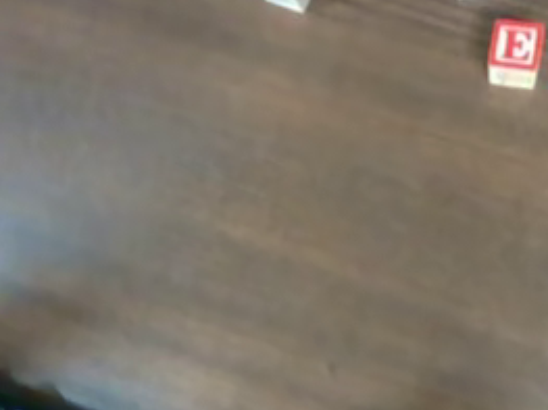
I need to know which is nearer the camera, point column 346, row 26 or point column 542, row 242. Point column 542, row 242
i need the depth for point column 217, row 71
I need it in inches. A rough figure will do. About 19 inches
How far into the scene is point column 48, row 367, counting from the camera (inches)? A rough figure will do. About 19 inches
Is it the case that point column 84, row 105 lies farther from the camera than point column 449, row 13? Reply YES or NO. YES
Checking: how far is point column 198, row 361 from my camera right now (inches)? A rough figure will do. About 18 inches
